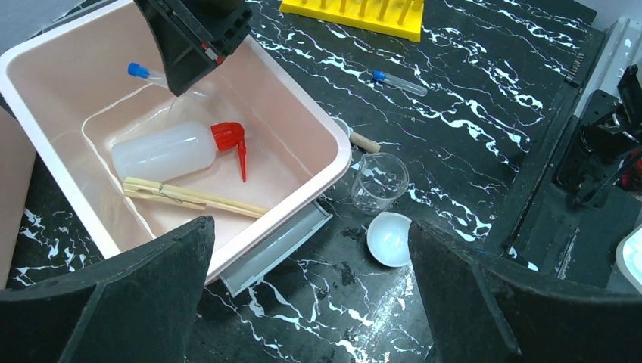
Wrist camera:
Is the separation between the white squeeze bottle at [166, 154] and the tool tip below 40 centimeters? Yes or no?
yes
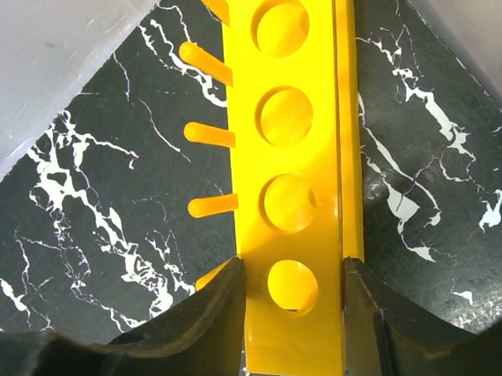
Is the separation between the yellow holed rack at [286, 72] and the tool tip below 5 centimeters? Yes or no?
no
